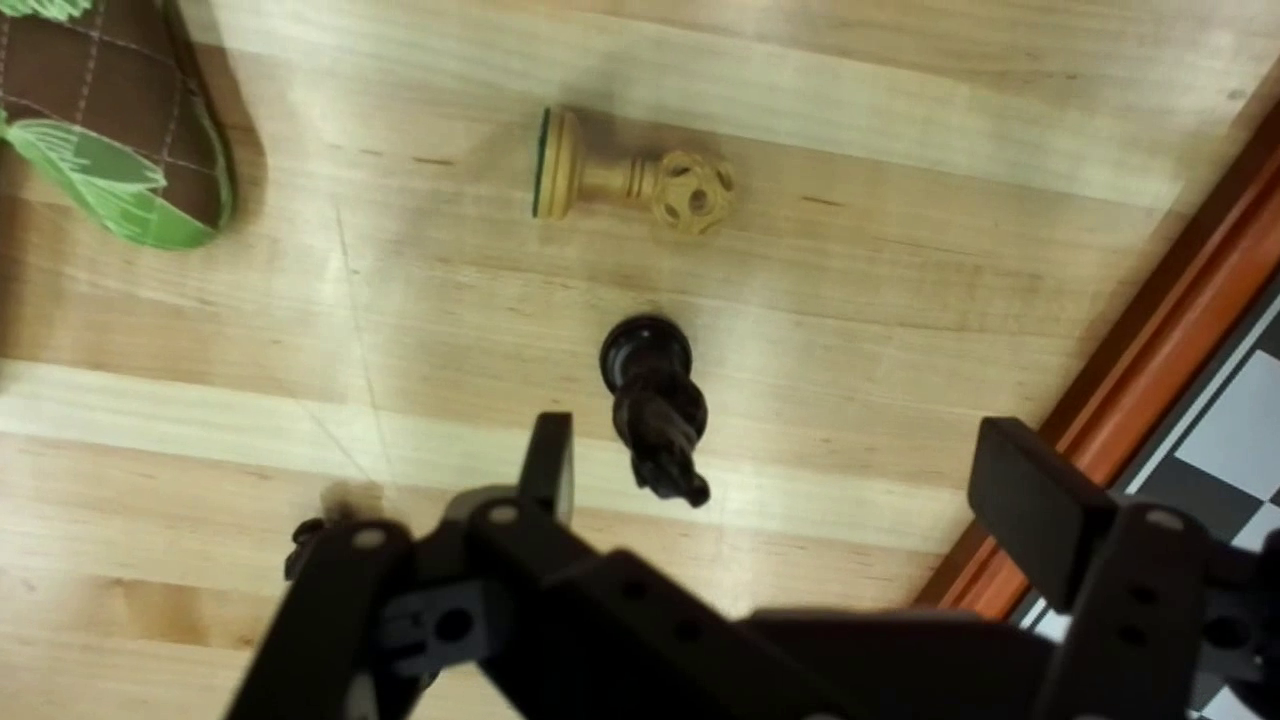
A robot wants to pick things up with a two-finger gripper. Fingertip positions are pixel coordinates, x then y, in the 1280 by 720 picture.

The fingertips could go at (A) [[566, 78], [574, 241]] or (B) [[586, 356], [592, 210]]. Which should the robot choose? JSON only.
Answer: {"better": "A", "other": "finger_hits_object"}

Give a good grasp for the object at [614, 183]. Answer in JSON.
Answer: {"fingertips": [[623, 251], [644, 109]]}

